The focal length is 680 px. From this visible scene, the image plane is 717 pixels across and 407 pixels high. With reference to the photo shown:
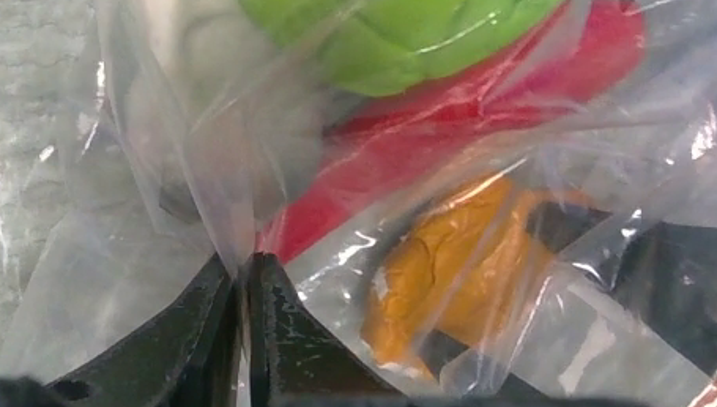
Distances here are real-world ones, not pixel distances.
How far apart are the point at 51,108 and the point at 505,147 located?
0.123 m

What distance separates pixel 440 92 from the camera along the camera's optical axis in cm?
17.2

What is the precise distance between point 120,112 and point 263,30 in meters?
0.048

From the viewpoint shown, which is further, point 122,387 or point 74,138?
point 74,138

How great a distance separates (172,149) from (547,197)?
10.9 cm

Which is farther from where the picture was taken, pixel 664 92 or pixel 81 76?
pixel 664 92

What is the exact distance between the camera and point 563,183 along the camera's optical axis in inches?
8.18

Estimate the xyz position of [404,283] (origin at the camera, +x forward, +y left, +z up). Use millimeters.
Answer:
(200, -12, -23)

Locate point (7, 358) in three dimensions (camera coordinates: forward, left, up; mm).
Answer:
(192, 105, -46)

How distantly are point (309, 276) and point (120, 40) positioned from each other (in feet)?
0.266

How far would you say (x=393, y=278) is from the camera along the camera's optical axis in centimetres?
20.0

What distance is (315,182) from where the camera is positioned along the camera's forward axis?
17.7 cm

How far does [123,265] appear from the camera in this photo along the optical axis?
7.58 inches

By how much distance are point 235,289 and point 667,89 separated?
0.158 metres

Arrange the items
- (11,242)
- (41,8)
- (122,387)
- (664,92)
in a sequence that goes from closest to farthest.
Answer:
(122,387), (41,8), (11,242), (664,92)

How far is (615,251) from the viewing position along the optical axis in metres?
0.210

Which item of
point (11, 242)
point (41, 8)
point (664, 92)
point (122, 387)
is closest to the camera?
point (122, 387)

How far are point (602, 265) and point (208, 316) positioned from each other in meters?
0.145

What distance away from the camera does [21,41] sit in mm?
156

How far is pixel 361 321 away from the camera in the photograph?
8.07 inches

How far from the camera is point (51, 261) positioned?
18.4 cm

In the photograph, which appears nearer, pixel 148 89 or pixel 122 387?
pixel 122 387

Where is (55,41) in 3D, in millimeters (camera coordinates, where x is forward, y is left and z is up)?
(159, 75, 40)
